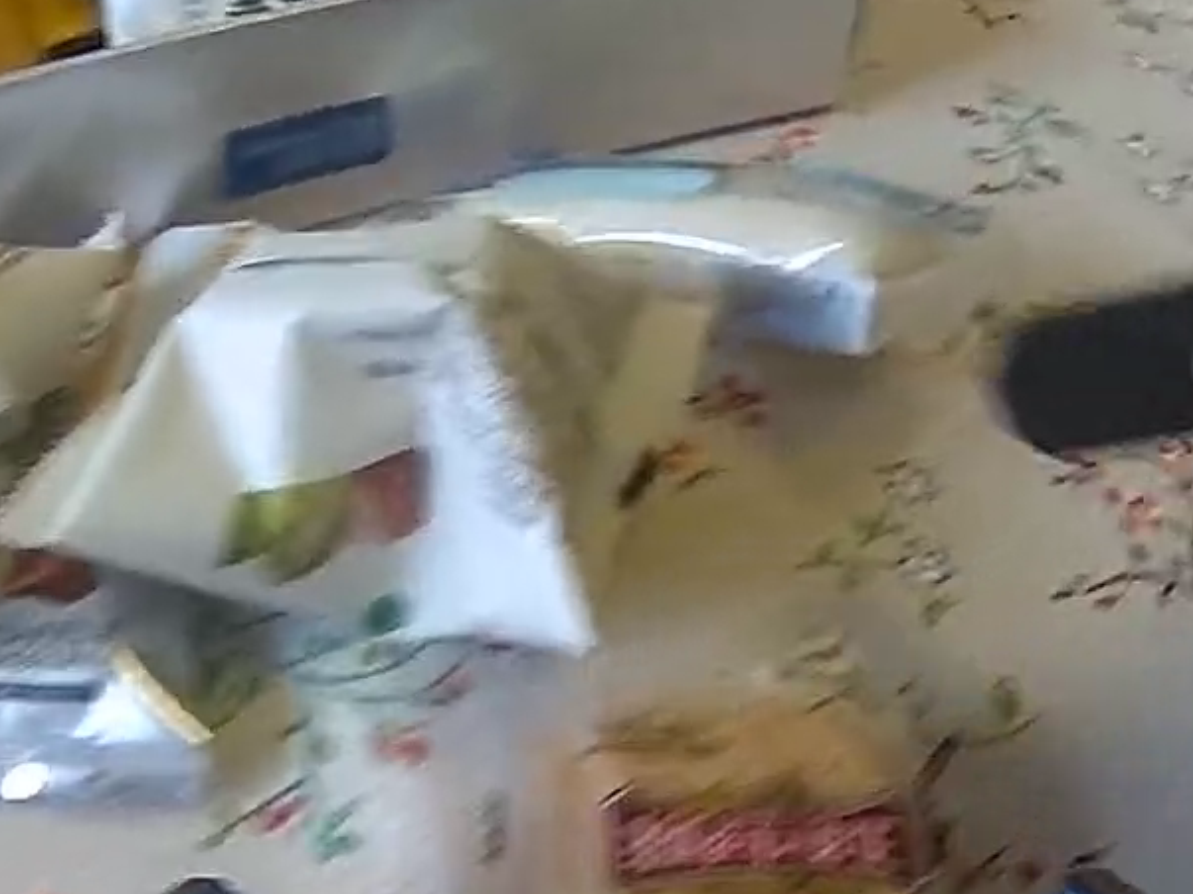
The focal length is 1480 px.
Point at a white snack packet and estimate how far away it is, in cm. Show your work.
Position in the image: (372, 430)
Edge pixels: (304, 613), (397, 228)
Size in the image = √((397 - 304)² + (613 - 228)²) = 396 px
Actual size ≈ 5.1 cm
Depth = focal length · actual size / size in the image = 1480 · 5.1 / 396 = 19.1 cm
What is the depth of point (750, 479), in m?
0.234
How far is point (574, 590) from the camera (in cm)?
17.0
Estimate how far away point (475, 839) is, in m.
0.184
